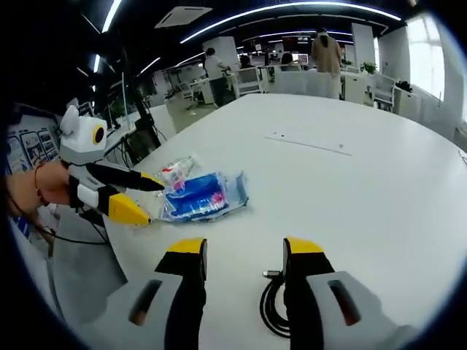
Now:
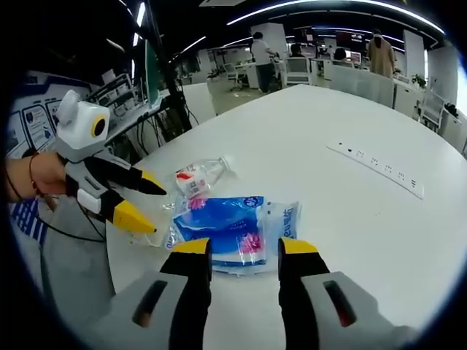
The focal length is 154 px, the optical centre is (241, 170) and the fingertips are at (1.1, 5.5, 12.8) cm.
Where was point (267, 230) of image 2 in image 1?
[227, 190]
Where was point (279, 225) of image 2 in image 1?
[234, 186]
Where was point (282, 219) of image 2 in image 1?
[235, 182]
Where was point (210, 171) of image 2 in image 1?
[184, 166]
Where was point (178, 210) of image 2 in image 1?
[167, 191]
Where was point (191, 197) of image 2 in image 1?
[174, 184]
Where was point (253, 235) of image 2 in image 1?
[218, 193]
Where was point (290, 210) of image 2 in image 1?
[239, 176]
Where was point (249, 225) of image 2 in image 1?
[214, 186]
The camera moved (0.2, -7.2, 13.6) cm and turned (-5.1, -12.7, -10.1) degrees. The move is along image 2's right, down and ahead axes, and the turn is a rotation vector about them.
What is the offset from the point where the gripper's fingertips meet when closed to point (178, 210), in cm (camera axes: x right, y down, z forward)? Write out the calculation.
Match in image 1: (167, 191)
Lens distortion: small
Corrected for the turn = (167, 191) rotated by (5.1, 12.7, 10.1) degrees = (205, 167)
Disparity in y = 167 − 210 = -43 px
Pixels from centre = 167 − 170 = -3 px
Depth = (focal length × move down − pixels from centre × move ahead) / disparity = (154 × (-7.2) − (-3) × 13.6) / (-43) = (-1108.8 − (-40.8)) / (-43) = -1068 / (-43) = 24.8 cm
Right of the camera ≈ -11.2 cm
Down from the camera ≈ 7.1 cm
From the fingertips = (right, down, depth) − fingertips = (-11.2, 7.1, 24.8) − (1.1, 5.5, 12.8) = (-12.3, 1.6, 12.0) cm
Between the fingers? no
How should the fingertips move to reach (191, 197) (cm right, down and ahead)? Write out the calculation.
Match in image 1: (174, 184)
Lens distortion: small
Corrected for the turn = (174, 184) rotated by (5.1, 12.7, 10.1) degrees = (211, 162)
Disparity in y = 162 − 197 = -35 px
Pixels from centre = 162 − 170 = -8 px
Depth = (focal length × move down − pixels from centre × move ahead) / disparity = (154 × (-7.2) − (-8) × 13.6) / (-35) = (-1108.8 − (-108.8)) / (-35) = -1000 / (-35) = 28.6 cm
Right of the camera ≈ -9.8 cm
Down from the camera ≈ 5.5 cm
From the fingertips = (right, down, depth) − fingertips = (-9.8, 5.5, 28.6) − (1.1, 5.5, 12.8) = (-10.9, 0.0, 15.8) cm
Between the fingers? no
